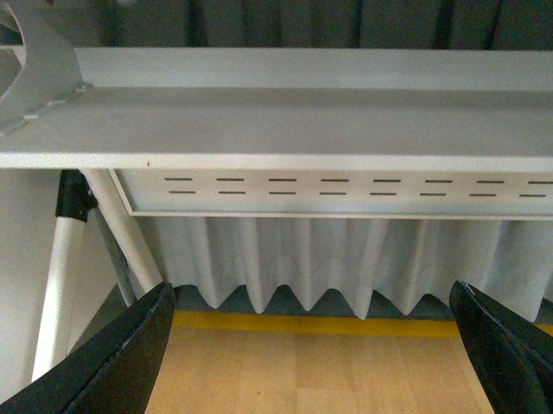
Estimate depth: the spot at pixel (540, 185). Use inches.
Approximately 21 in.

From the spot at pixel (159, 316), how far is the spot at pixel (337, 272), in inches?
Approximately 28 in.

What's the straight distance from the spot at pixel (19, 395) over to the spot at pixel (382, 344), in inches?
Approximately 31 in.

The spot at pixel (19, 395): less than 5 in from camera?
Yes.

